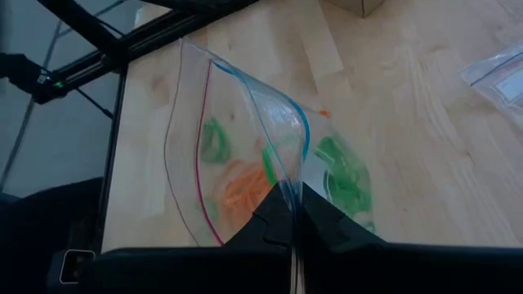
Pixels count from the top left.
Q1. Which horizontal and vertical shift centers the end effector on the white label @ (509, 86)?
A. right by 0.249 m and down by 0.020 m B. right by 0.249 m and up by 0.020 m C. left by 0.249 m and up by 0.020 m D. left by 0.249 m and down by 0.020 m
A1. B.

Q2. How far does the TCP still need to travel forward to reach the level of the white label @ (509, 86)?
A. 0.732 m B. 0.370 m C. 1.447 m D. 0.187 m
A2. D.

